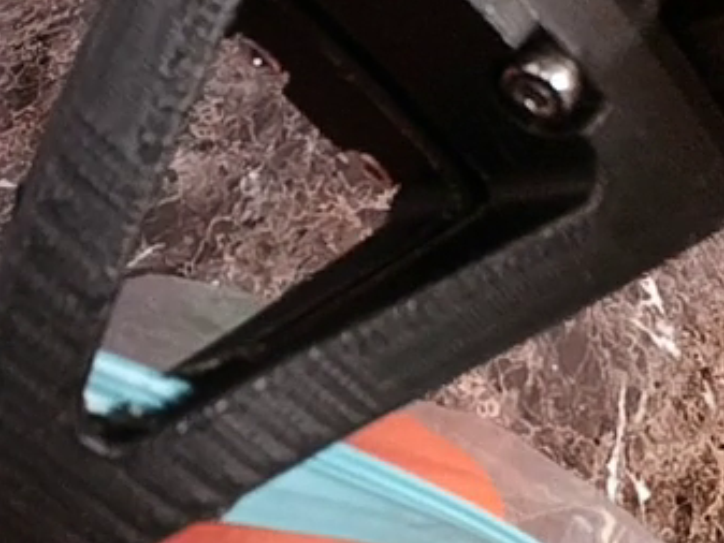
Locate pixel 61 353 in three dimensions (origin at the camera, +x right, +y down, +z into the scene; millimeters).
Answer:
(-24, 6, 55)

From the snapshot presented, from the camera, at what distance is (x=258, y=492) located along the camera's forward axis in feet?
0.23

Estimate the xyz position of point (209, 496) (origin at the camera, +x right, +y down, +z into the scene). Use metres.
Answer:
(-0.013, 0.020, 0.061)

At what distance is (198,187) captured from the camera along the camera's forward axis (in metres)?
0.30

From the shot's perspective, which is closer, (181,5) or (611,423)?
(181,5)

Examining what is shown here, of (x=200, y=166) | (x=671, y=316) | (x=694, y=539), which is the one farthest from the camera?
(x=671, y=316)

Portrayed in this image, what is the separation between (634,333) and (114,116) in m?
0.30

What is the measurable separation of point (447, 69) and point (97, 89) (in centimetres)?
3.2

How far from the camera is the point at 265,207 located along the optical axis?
29.8 centimetres

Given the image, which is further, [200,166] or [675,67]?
[200,166]

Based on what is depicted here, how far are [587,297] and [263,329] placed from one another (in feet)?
0.10

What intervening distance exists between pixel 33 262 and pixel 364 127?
44 millimetres

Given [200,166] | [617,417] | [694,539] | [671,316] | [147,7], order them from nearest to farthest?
1. [147,7]
2. [694,539]
3. [617,417]
4. [200,166]
5. [671,316]

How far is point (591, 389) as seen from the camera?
286mm

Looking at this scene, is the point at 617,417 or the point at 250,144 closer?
the point at 617,417

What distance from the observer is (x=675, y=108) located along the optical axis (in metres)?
0.06

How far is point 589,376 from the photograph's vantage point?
29.0 centimetres

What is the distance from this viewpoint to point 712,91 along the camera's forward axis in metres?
0.07

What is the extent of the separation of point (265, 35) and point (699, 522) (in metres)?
0.26

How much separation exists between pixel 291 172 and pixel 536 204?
0.25 metres

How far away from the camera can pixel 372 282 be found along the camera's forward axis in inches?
2.85

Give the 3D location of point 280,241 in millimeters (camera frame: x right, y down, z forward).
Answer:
(-32, -12, 289)

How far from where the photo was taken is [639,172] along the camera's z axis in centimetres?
6.4
